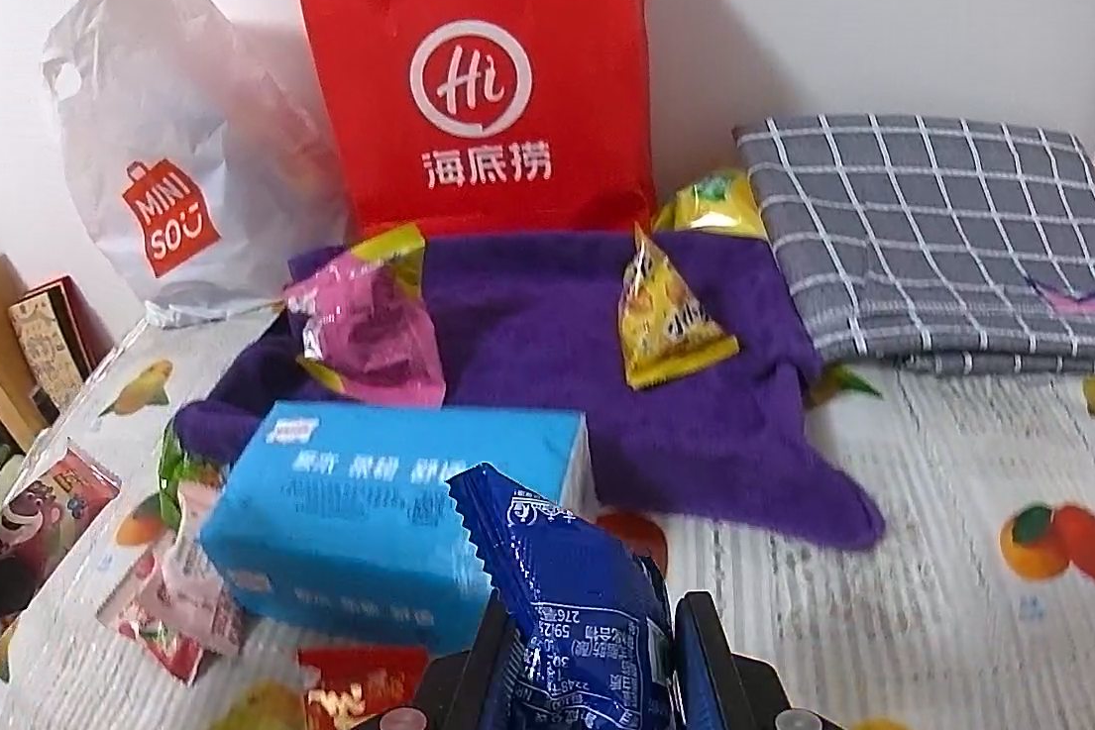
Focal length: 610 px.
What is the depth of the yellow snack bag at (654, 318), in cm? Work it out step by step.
Physical size ≈ 5.3 cm
Edges: (620, 348), (690, 289)
Size in pixels = sqrt((690 - 620)^2 + (348 - 289)^2) = 92 px
Distance from the camera = focal length * physical size / size in pixels = 610 * 5.3 / 92 = 35.1 cm
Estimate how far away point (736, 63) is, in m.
0.414
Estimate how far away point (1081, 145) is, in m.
0.376
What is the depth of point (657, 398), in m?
0.329
